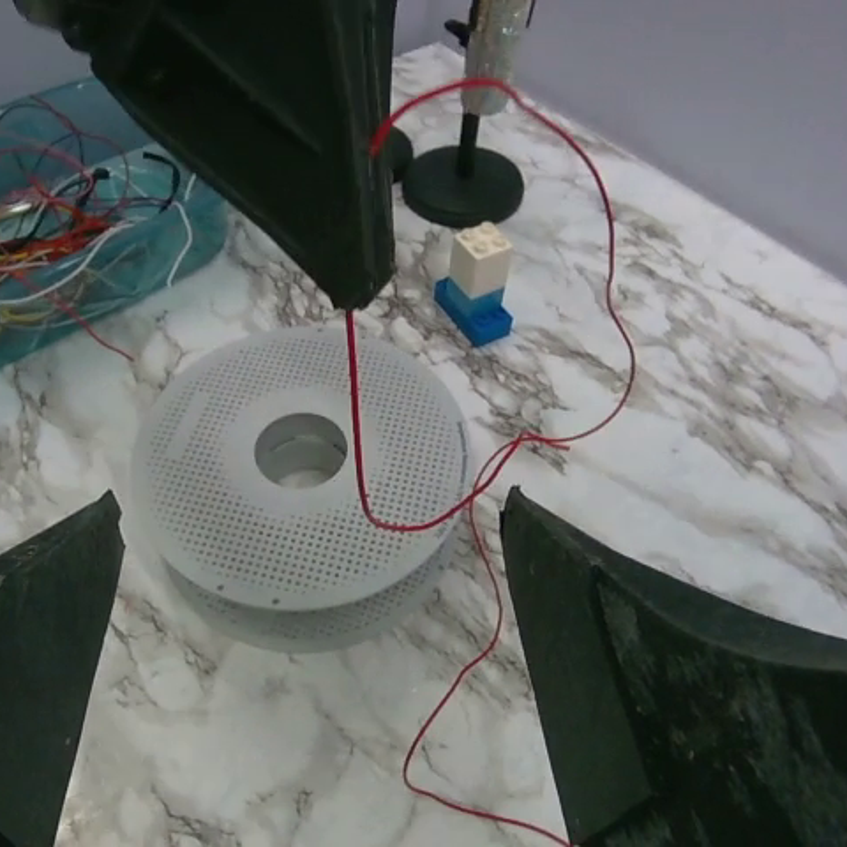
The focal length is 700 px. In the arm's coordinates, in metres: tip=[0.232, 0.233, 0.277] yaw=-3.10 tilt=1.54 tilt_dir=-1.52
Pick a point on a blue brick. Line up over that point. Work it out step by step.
Blue brick: pixel (480, 318)
Where the gripper would land: (337, 784)
Offset right in the image ≈ 0.112 m
Offset up in the image ≈ 0.320 m
Image right, in the arm's axes = (cos(yaw), sin(yaw)) = (cos(-3.10), sin(-3.10)) = (-0.999, -0.042)
Image up, in the arm's axes = (-sin(yaw), cos(yaw)) = (0.042, -0.999)
Move = offset right × image right + offset up × image up = 0.112 × (-0.999, -0.042) + 0.320 × (0.042, -0.999) = (-0.098, -0.324) m
Target = tip + move = (0.232, 0.233) + (-0.098, -0.324) = (0.134, -0.091) m
Length of the move = √((-0.098)² + (-0.324)²) = 0.338 m
Lined up to begin with (within 0.02 m)? 0.338 ≥ 0.02, so no
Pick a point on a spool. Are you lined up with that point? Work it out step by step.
Spool: pixel (253, 519)
Where the gripper would land: (337, 784)
Offset right in the image ≈ -0.044 m
Offset up in the image ≈ 0.120 m
Image right, in the arm's axes = (cos(yaw), sin(yaw)) = (cos(-3.10), sin(-3.10)) = (-0.999, -0.042)
Image up, in the arm's axes = (-sin(yaw), cos(yaw)) = (0.042, -0.999)
Move = offset right × image right + offset up × image up = -0.044 × (-0.999, -0.042) + 0.120 × (0.042, -0.999) = (0.049, -0.118) m
Target = tip + move = (0.232, 0.233) + (0.049, -0.118) = (0.281, 0.115) m
Length of the move = √(0.049² + (-0.118)²) = 0.128 m
Lined up (within 0.02 m)? 0.128 ≥ 0.02, so no
